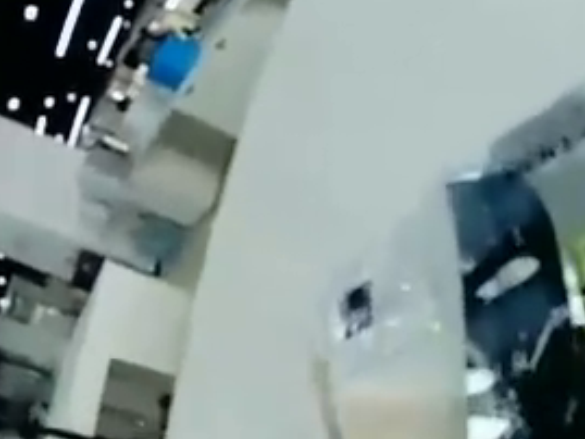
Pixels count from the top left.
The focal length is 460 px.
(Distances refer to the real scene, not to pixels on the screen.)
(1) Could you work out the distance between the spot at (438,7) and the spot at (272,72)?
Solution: About 35.0 centimetres
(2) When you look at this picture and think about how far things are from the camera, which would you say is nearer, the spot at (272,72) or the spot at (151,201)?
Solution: The spot at (272,72)
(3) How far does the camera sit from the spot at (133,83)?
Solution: About 503.3 centimetres
